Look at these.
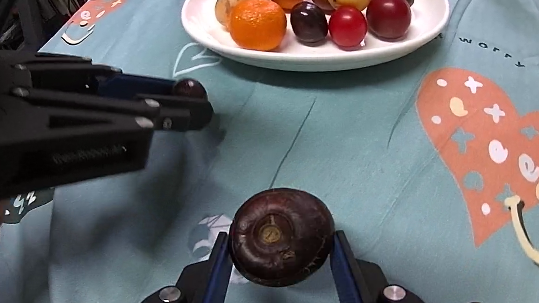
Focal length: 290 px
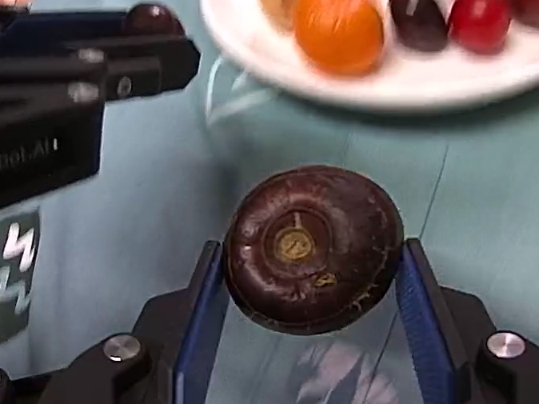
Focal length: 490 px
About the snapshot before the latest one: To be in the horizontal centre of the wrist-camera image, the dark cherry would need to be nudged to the right.
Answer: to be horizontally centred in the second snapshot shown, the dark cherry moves right.
